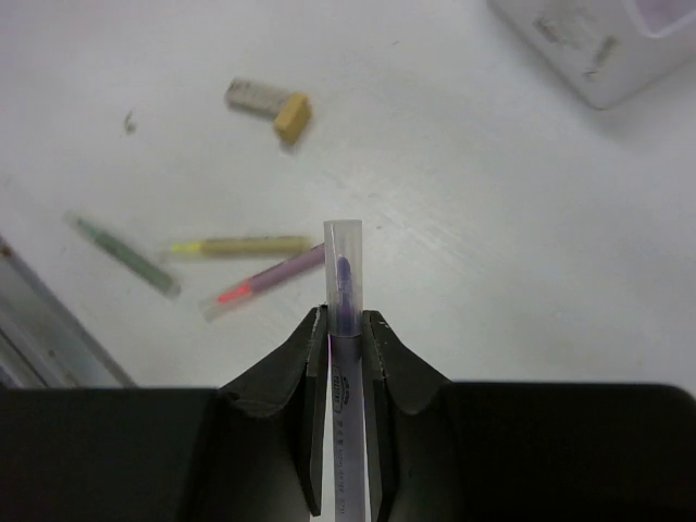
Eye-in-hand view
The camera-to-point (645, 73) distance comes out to 10.9 in.
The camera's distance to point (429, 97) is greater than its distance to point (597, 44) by 2.3 in.
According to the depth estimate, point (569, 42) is 11.4 in from the camera.
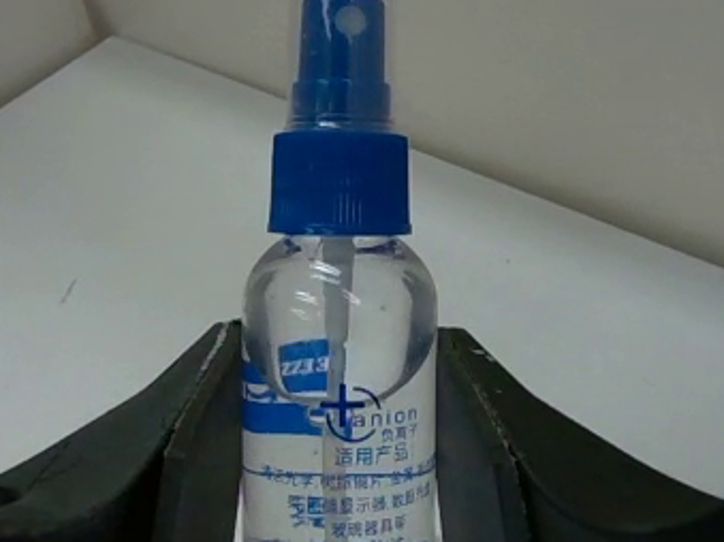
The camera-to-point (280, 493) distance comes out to 4.9 in.
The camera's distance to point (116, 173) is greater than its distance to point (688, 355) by 5.5 in.
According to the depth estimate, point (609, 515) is 2.6 in from the camera.
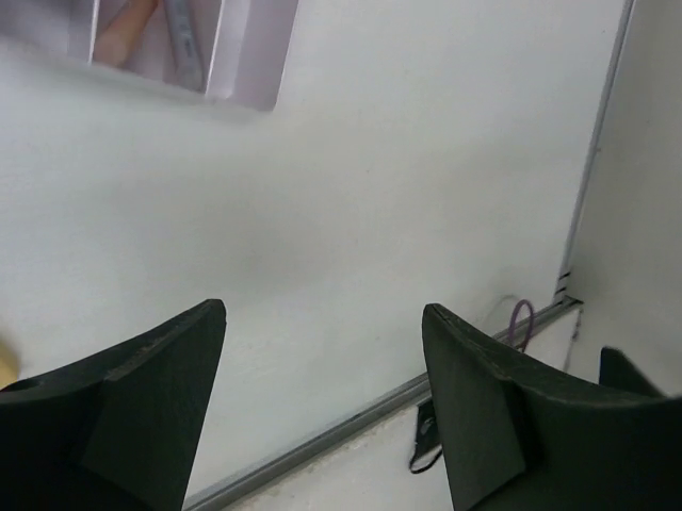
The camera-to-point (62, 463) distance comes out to 2.5 in.
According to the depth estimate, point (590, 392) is 2.8 in from the camera.
